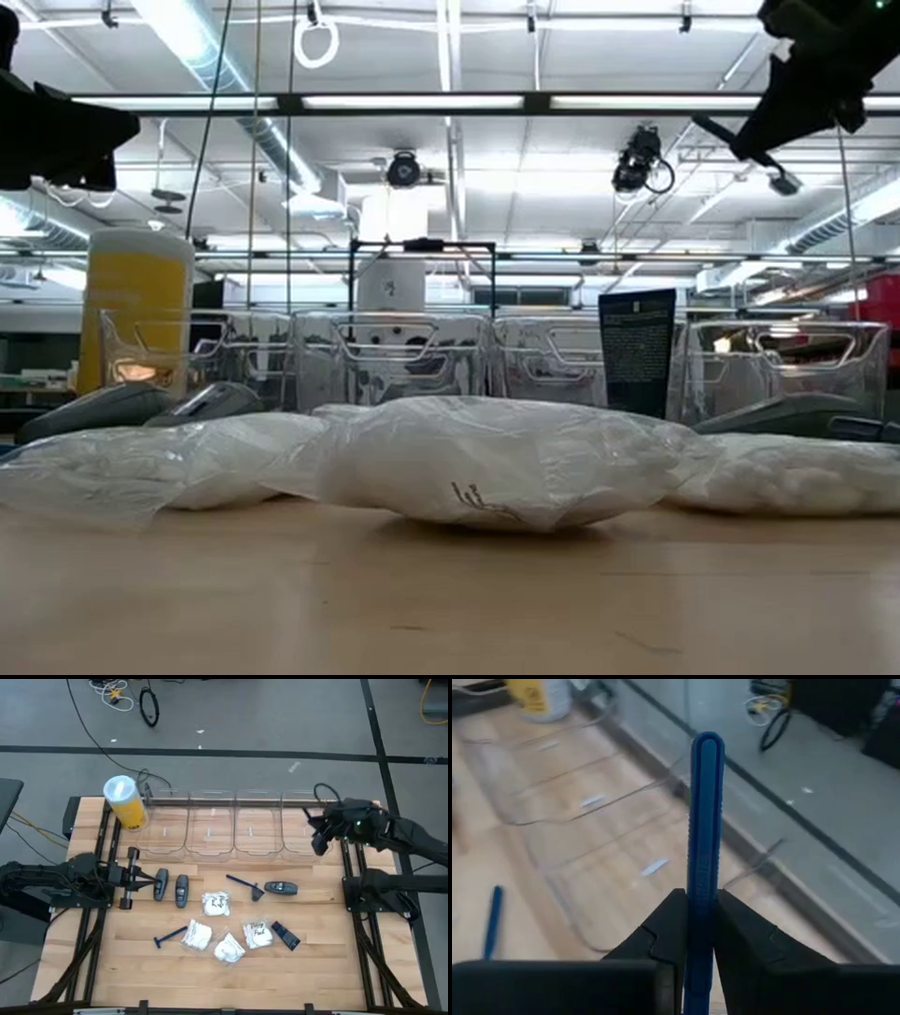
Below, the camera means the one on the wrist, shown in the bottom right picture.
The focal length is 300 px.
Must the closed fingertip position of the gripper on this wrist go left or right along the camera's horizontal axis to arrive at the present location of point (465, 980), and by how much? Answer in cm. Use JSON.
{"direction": "left", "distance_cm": 3.4}

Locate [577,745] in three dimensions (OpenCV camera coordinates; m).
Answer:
(-0.185, -0.190, 0.567)

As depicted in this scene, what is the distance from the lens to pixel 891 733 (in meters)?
1.924

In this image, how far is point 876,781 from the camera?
1938 mm

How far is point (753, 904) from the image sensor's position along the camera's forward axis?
1.324ft

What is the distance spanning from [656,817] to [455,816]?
0.983 feet

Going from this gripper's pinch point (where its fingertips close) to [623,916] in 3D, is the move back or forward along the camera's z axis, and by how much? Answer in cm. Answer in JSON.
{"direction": "forward", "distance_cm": 26.8}

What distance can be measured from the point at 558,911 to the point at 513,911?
0.054m

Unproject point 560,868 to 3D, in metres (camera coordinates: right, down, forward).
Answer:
(-0.157, 0.030, 0.410)

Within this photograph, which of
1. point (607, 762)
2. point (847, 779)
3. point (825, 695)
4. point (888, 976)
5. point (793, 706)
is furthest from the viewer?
point (793, 706)

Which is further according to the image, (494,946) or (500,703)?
(500,703)

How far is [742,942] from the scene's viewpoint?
2.81 inches

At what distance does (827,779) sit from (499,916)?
201.4cm

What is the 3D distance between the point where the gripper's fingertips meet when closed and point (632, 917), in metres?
0.285

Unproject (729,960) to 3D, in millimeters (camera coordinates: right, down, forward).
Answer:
(15, 31, 81)

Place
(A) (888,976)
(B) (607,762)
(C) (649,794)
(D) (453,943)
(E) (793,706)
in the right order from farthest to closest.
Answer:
(E) (793,706) > (B) (607,762) > (C) (649,794) > (D) (453,943) > (A) (888,976)

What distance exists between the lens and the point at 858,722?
2.123 metres

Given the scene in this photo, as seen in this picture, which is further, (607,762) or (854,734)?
(854,734)

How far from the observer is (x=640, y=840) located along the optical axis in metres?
0.448

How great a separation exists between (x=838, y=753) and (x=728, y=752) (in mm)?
784

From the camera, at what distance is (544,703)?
57.2 cm

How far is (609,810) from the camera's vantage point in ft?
1.569

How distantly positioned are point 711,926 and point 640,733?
1.645 ft

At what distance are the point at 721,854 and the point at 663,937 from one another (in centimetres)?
38.4

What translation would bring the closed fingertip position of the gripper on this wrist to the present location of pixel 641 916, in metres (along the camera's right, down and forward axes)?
(-0.054, 0.068, 0.270)

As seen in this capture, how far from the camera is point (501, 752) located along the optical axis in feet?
1.771

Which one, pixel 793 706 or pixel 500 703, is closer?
pixel 500 703
